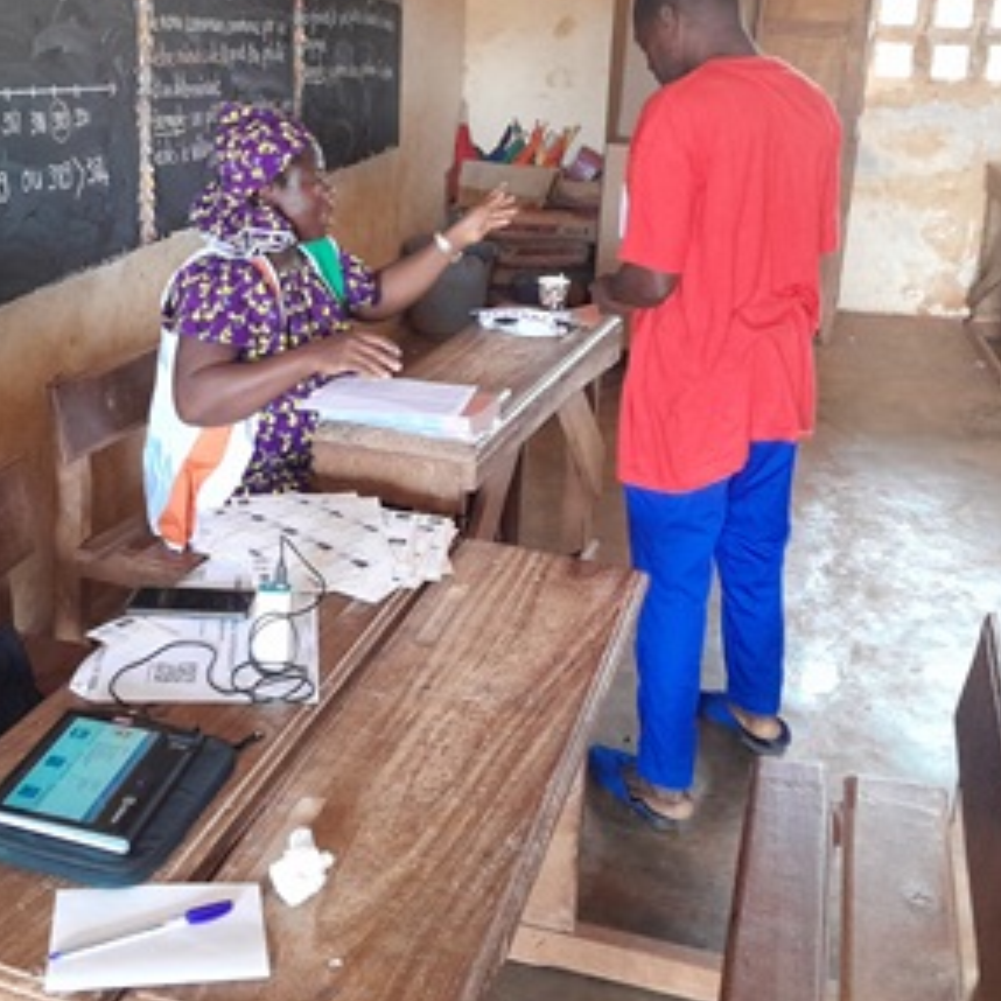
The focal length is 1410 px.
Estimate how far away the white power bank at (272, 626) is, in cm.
179.9
